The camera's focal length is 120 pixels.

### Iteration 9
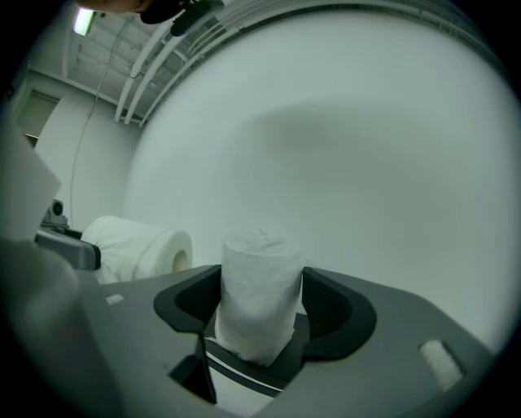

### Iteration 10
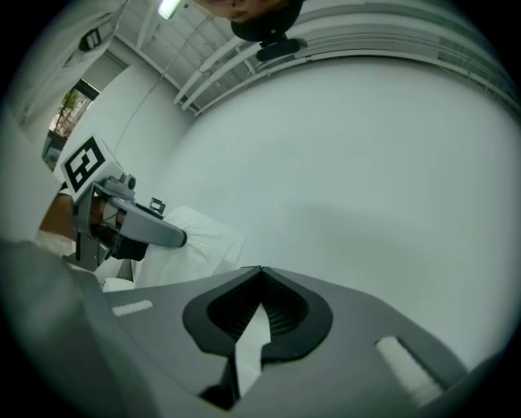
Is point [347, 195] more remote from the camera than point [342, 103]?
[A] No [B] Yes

A

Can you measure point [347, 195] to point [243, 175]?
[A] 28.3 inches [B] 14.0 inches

B

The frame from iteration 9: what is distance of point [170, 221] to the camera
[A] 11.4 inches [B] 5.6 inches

A

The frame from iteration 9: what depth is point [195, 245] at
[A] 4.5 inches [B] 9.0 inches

B

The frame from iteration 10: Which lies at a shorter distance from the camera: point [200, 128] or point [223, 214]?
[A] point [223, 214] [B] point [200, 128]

A

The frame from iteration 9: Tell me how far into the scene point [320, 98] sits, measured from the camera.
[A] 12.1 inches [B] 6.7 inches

B

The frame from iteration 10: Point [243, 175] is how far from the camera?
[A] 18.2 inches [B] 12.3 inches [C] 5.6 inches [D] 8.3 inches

A

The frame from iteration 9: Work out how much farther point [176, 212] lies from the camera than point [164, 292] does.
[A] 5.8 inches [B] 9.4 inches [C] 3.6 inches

B

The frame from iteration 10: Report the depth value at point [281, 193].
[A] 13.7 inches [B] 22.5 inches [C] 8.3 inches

A

